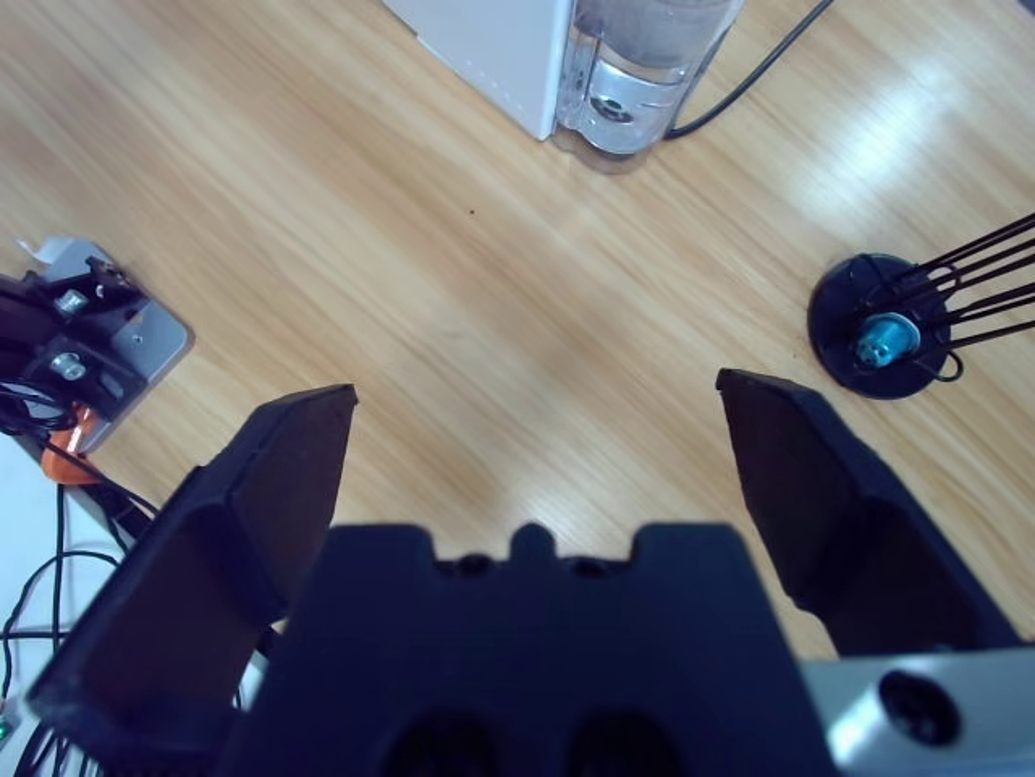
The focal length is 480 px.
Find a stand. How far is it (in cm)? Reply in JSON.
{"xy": [836, 314], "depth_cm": 35.6}
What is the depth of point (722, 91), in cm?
37.3
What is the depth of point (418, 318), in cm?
34.3
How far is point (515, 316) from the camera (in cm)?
34.8
